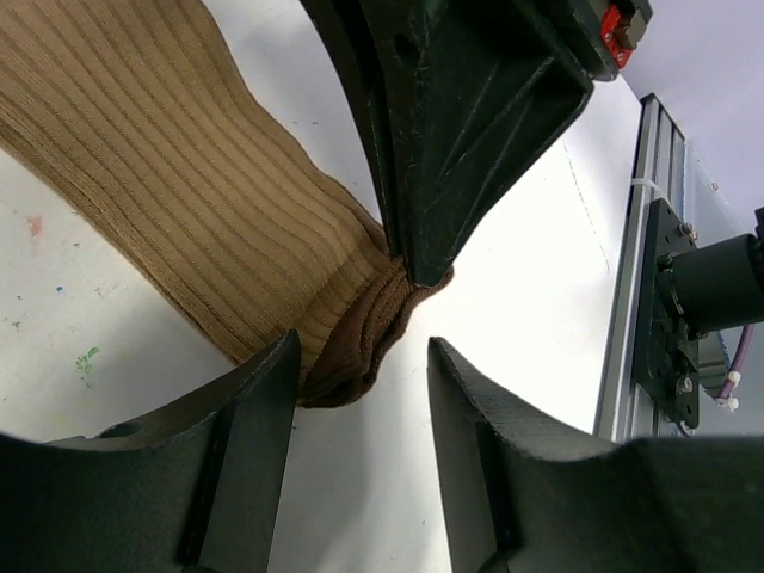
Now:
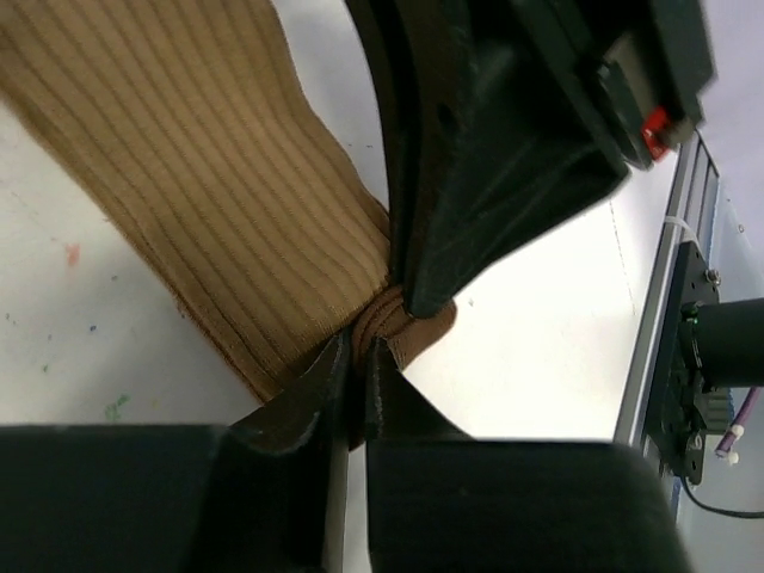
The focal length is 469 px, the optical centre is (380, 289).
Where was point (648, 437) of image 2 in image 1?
[638, 385]
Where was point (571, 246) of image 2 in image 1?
[533, 208]
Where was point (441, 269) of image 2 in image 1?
moved
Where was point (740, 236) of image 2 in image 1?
[715, 194]
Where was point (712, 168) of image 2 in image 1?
[676, 132]
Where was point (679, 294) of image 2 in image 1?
[653, 249]
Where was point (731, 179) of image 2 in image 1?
[697, 140]
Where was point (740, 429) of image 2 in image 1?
[737, 375]
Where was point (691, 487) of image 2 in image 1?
[689, 431]
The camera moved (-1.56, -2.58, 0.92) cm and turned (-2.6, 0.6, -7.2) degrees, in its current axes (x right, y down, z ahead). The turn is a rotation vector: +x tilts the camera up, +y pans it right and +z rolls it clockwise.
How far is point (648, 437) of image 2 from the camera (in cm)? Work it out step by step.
Match in image 1: (638, 385)
Lens distortion: small
With the camera's turn undone = (638, 385) rotated by (2.6, -0.6, 7.2) degrees = (617, 393)
Parallax in y = 393 - 437 = -44 px
Pixels from centre = 393 - 289 = 104 px
Depth = (focal length * move down - pixels from centre * move ahead) / parallax = (469 * (-2.58) - 104 * 0.92) / (-44) = (-1210.02 - 95.68) / (-44) = -1305.7 / (-44) = 29.7 cm
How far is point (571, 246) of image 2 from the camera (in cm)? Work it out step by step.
Match in image 1: (533, 208)
Lens distortion: small
With the camera's turn undone = (533, 208) rotated by (2.6, -0.6, 7.2) degrees = (539, 206)
Parallax in y = 206 - 246 = -40 px
Pixels from centre = 206 - 289 = -83 px
Depth = (focal length * move down - pixels from centre * move ahead) / parallax = (469 * (-2.58) - (-83) * 0.92) / (-40) = (-1210.02 - (-76.36)) / (-40) = -1133.66 / (-40) = 28.3 cm
